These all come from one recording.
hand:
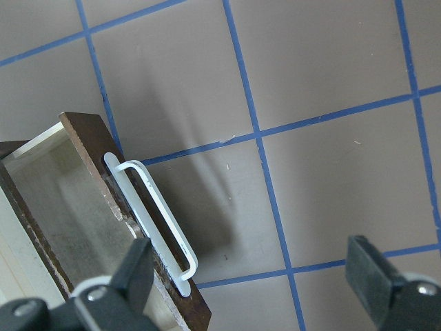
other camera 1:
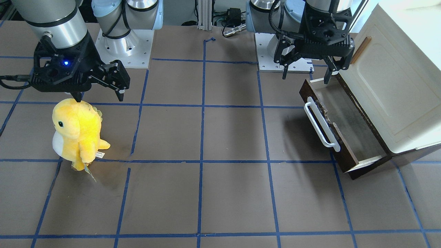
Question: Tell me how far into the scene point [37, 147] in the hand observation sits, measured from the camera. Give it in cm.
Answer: 40.4 centimeters

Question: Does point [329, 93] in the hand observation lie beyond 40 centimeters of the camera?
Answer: Yes

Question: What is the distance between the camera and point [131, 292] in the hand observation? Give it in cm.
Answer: 11.2 centimeters

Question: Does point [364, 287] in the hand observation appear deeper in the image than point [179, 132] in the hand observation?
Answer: No

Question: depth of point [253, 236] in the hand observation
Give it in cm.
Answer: 54.3 centimeters

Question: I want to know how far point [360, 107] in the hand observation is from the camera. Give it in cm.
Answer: 48.7 centimeters

